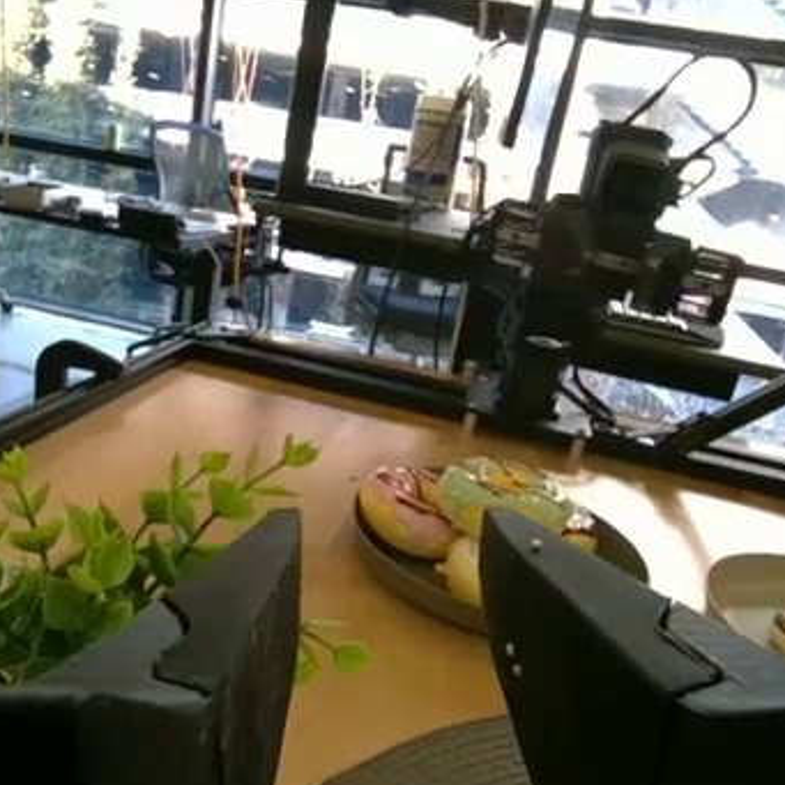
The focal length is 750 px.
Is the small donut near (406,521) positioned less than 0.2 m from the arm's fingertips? No.
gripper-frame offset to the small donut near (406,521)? 0.038 m right; 0.172 m down; 0.328 m forward.
